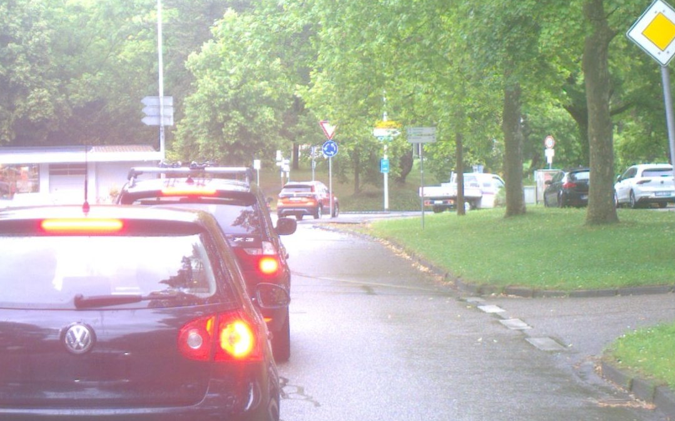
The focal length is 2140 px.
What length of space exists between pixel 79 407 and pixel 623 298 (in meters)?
21.1

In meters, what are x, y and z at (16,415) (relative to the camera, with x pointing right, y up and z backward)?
(-1.32, -0.84, -8.76)

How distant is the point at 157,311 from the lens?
8939 mm

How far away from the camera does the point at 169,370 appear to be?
28.8 ft

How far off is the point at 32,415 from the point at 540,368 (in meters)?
10.5

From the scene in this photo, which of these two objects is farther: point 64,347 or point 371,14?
point 371,14

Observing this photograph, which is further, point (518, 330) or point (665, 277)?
point (665, 277)

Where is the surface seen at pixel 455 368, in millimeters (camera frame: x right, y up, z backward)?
(1032, -1371, -18731)

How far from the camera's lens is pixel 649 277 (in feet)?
97.8

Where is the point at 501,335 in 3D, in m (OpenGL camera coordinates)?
(1.74, -1.32, -22.89)

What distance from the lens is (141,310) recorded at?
8.87m

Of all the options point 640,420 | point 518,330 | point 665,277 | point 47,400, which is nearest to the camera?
point 47,400

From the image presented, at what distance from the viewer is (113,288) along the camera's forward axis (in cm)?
896

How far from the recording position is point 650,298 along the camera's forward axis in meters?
28.8

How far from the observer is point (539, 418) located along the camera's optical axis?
14876 mm

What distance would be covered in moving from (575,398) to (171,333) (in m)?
8.18

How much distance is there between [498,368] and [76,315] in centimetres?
1031

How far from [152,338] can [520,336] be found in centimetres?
1403

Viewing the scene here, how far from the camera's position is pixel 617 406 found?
16002 mm

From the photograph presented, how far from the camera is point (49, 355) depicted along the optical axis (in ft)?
28.5

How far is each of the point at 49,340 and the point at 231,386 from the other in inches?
30.6

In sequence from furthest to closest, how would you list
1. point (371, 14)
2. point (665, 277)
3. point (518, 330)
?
1. point (371, 14)
2. point (665, 277)
3. point (518, 330)

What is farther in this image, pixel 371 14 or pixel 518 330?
pixel 371 14
